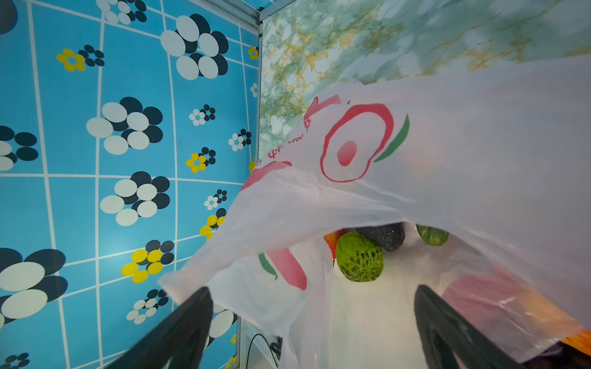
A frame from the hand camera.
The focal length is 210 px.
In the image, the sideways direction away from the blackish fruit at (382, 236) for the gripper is left.
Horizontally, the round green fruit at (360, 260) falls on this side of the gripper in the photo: right
